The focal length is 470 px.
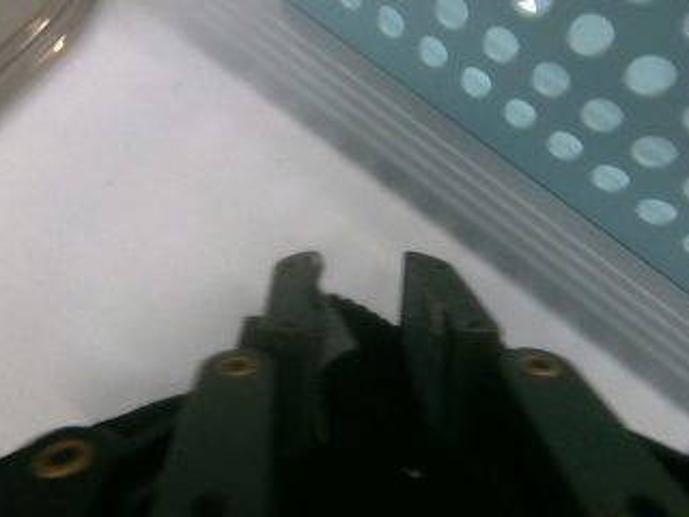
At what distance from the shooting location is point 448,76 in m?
0.14

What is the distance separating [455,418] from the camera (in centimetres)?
7.6

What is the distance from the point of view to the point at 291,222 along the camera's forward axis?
0.14 m

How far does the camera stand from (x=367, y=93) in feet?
0.50

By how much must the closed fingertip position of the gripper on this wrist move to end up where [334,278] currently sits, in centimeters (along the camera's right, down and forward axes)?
(-0.5, -0.3, 2.3)

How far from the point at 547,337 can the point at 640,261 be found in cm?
4.1

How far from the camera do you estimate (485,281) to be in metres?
0.14

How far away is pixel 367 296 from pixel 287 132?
0.06 m

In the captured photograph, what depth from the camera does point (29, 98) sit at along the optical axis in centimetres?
13.4

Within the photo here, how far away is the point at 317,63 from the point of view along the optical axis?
0.502 ft

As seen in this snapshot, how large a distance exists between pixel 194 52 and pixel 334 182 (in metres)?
0.06

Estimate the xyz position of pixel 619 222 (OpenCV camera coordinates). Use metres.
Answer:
(0.080, -0.010, 0.142)

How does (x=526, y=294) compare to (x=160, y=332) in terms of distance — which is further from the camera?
(x=526, y=294)

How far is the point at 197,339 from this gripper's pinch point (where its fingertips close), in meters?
0.05

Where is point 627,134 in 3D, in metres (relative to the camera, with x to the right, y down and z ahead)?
(0.068, -0.030, 0.116)

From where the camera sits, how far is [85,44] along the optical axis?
0.464ft

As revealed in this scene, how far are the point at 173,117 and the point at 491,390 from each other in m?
0.12

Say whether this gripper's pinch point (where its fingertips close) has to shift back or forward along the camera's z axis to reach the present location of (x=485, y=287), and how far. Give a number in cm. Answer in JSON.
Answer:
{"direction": "forward", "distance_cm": 3.0}

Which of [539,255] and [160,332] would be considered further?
[539,255]

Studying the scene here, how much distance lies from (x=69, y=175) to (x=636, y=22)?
14.3 centimetres

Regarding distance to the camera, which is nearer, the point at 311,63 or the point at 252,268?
the point at 252,268

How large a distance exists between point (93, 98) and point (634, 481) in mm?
155

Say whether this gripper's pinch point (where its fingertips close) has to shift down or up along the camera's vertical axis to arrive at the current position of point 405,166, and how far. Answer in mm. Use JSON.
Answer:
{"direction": "up", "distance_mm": 37}

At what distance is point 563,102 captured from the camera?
0.395ft

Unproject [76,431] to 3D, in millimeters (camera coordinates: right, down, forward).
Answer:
(-36, 23, 59)
